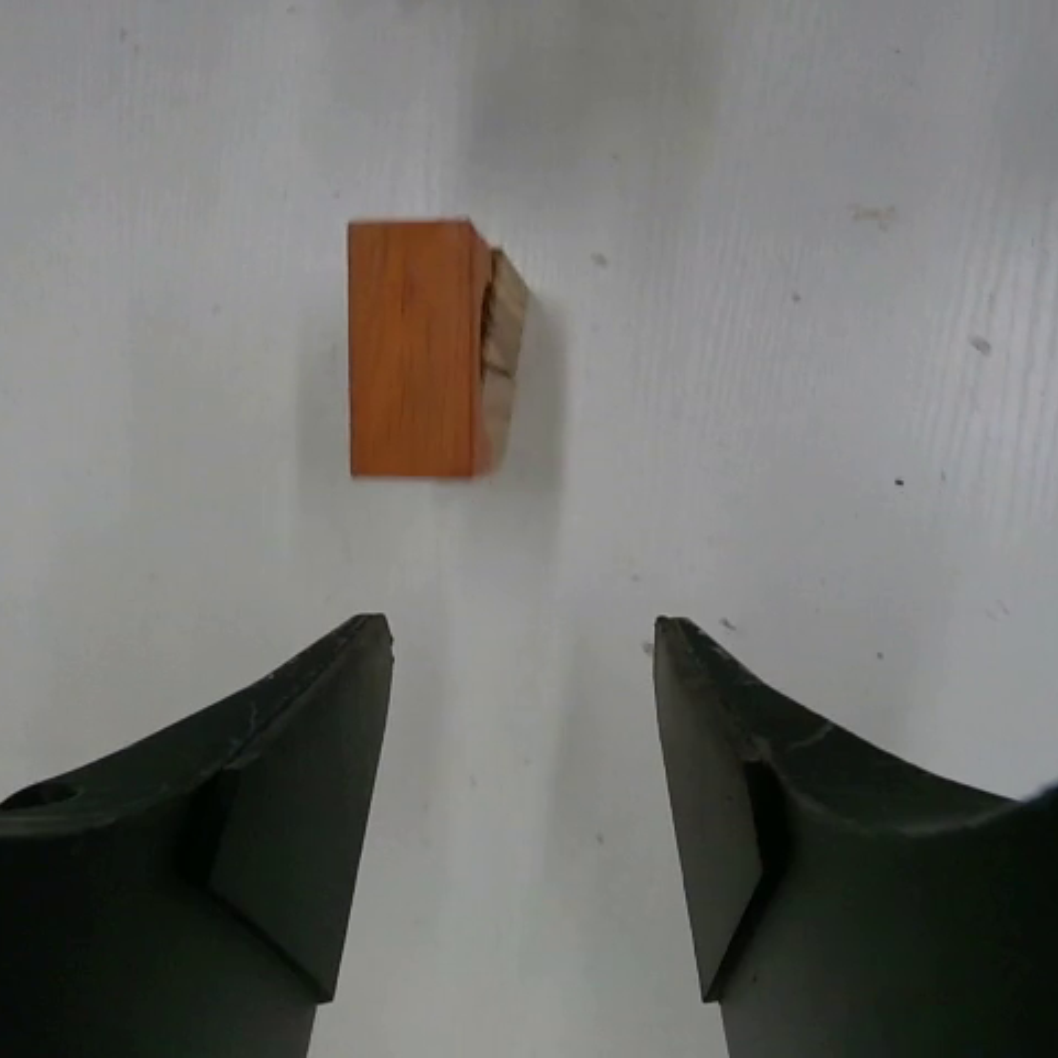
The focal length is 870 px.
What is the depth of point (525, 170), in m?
0.280
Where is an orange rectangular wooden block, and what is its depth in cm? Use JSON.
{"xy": [437, 298], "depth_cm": 19.9}
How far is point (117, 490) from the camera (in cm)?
30.6
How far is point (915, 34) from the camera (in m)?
0.264
